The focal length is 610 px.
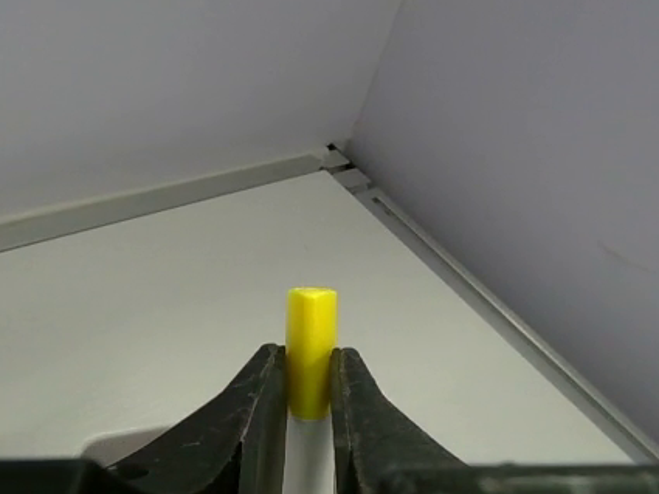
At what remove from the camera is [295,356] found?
5.41 inches

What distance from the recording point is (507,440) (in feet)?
1.18

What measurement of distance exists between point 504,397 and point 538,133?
0.627ft

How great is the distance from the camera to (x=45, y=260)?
0.36m

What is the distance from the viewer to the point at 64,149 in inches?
15.31

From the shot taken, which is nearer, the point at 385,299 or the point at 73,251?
the point at 73,251

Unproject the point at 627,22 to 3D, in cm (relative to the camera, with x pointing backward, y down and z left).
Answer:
(-38.1, -13.8, -18.4)

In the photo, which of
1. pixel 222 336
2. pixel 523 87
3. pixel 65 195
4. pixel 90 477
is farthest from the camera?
pixel 523 87

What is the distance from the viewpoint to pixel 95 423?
291 millimetres

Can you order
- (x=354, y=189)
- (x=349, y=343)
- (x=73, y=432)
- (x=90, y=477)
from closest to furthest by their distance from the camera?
(x=90, y=477) → (x=73, y=432) → (x=349, y=343) → (x=354, y=189)

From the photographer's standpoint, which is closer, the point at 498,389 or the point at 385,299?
the point at 498,389

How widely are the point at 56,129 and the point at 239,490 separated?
354mm

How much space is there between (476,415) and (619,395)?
146mm

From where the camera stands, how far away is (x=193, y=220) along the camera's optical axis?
0.42 meters

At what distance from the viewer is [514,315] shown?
0.48 m

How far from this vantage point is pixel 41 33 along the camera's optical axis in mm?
331

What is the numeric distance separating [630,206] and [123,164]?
348mm

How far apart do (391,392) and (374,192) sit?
0.749ft

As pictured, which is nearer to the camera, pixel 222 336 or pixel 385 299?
pixel 222 336

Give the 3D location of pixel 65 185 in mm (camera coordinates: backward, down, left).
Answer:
(-407, -41, 175)

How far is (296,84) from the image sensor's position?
49.2 cm

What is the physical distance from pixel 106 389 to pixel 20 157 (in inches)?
6.29

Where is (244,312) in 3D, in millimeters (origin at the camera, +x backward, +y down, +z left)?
(-374, 41, 53)
